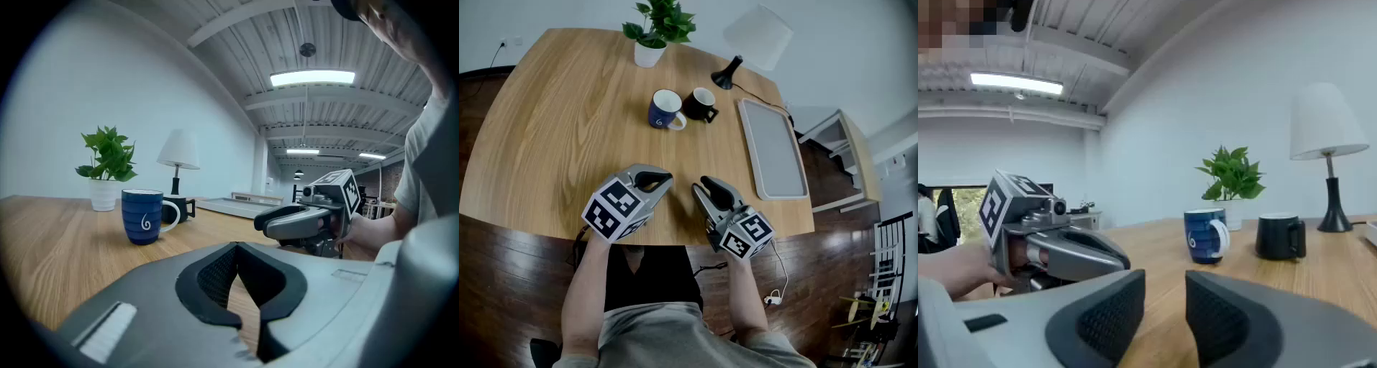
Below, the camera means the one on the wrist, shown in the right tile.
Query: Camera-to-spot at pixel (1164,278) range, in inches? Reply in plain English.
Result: The camera is 9 in from the spot at pixel (1164,278).
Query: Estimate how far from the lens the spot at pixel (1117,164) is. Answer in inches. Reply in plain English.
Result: Its depth is about 101 in.
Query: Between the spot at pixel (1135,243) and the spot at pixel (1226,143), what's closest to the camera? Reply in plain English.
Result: The spot at pixel (1135,243), I think.
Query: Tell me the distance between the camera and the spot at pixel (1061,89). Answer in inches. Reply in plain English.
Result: 76 in from the camera.
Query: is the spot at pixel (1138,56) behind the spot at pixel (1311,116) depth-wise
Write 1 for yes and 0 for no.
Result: 1
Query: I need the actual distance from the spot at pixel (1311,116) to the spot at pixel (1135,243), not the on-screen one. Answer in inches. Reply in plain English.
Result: 22 in
